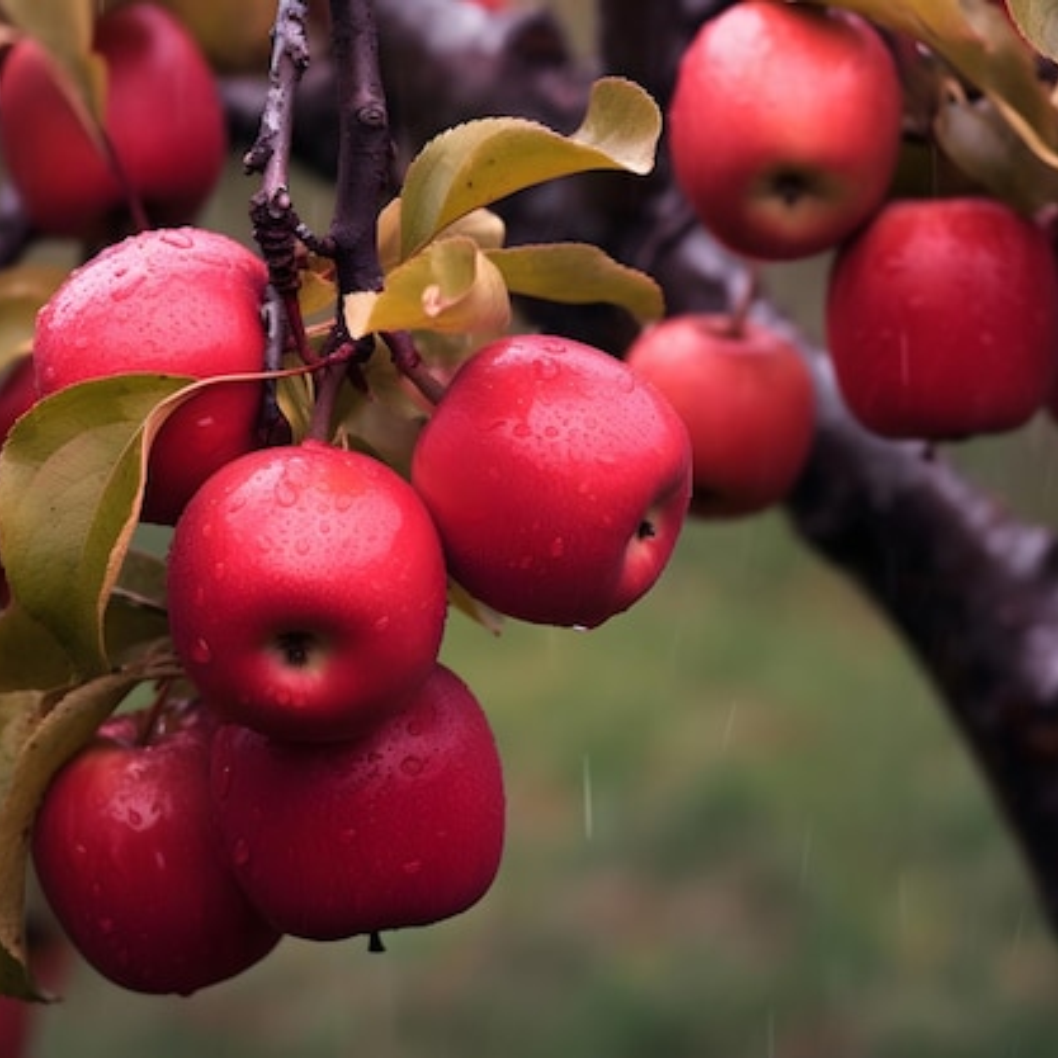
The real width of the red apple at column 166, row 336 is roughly 0.062m.
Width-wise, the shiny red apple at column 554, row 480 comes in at 0.074m.
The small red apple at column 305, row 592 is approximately 0.070m in width.
